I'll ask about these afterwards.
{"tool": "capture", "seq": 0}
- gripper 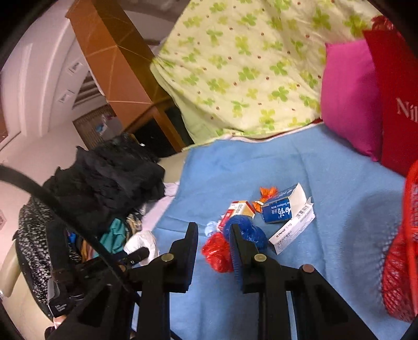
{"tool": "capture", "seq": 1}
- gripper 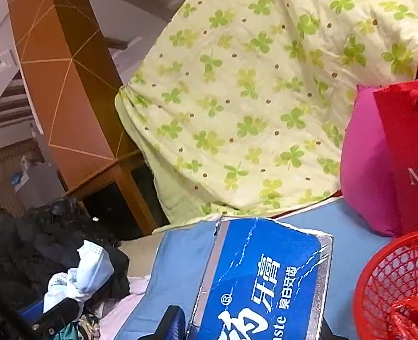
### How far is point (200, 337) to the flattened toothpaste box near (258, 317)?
About 2.4 cm.

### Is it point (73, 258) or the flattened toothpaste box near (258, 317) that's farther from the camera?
Point (73, 258).

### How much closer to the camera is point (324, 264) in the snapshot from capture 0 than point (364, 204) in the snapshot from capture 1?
39.8 cm.

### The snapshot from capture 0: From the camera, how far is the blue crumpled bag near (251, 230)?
About 25.7 cm.

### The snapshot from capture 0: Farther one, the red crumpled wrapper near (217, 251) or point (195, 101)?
Point (195, 101).

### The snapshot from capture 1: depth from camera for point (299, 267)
About 10.1 cm.

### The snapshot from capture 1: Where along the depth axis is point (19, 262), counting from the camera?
About 80.6 cm.

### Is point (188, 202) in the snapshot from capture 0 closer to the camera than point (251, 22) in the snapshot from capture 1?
Yes.

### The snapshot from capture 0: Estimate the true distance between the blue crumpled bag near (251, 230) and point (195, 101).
About 87.9 cm.

